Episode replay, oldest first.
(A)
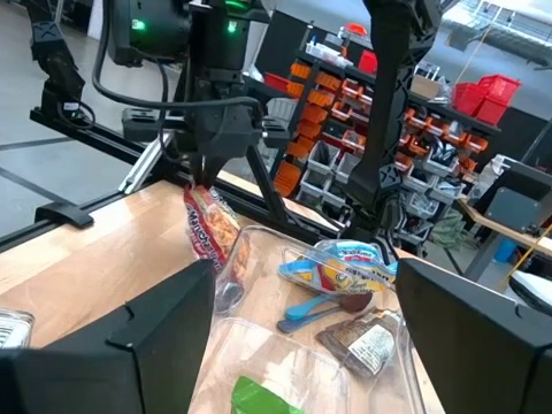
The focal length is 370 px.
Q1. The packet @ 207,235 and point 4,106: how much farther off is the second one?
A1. 2.45 m

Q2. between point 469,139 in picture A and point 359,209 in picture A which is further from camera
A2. Point 469,139 in picture A

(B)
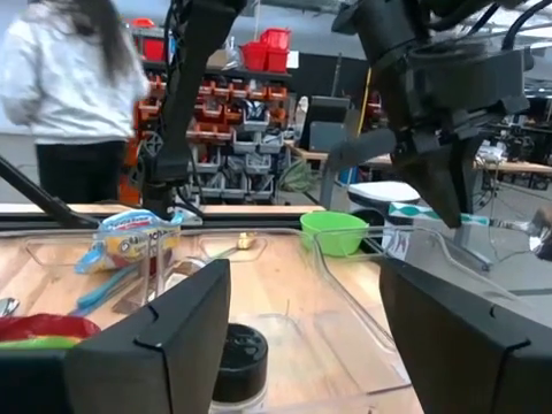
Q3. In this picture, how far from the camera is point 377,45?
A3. 0.31 m

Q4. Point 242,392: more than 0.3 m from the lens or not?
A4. No

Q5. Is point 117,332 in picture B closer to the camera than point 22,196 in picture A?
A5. Yes

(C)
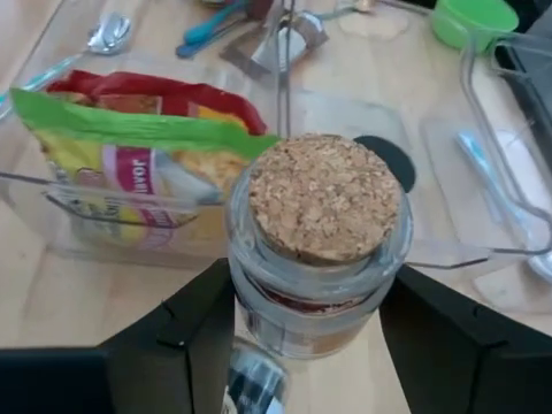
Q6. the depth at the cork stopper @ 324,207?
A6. 0.07 m

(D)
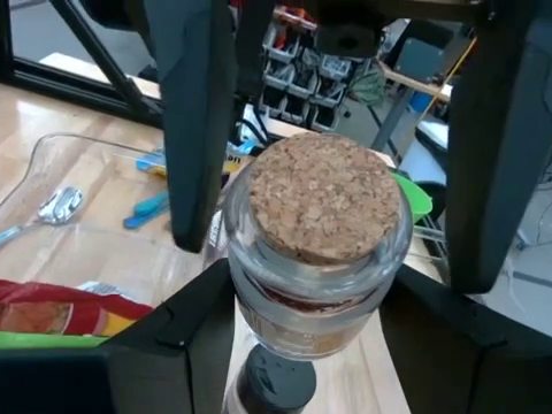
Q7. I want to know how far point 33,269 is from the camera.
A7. 0.34 m

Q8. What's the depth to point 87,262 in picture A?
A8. 0.39 m

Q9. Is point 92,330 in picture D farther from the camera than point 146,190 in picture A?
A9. No

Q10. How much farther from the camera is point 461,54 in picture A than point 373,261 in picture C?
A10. 4.55 m

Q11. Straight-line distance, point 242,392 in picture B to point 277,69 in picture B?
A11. 2.21 m

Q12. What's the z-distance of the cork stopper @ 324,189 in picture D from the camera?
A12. 0.08 m

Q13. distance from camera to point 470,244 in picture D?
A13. 0.08 m

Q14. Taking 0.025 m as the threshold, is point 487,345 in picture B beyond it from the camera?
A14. Yes

